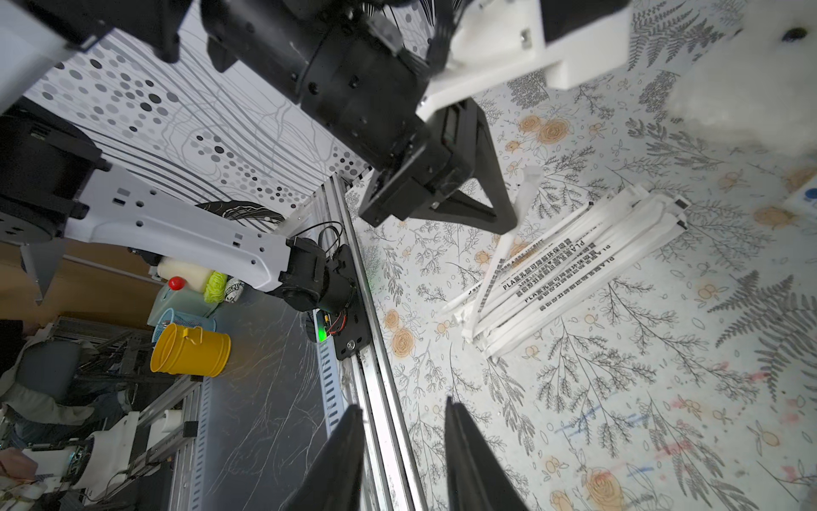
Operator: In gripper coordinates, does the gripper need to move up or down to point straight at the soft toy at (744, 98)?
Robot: up
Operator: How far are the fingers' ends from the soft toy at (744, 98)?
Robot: roughly 35.7 centimetres
